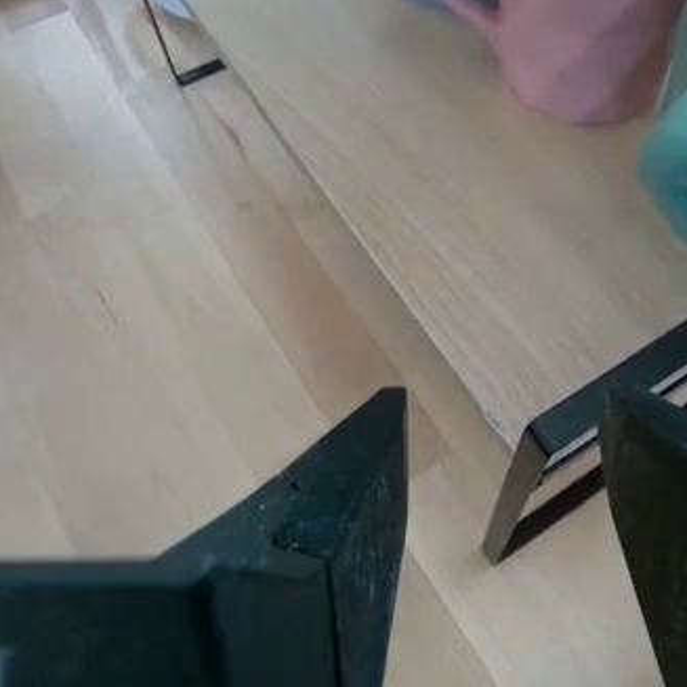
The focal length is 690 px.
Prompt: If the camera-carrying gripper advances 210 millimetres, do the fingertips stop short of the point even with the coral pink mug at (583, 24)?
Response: No

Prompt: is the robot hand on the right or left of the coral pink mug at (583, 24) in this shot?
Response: Left

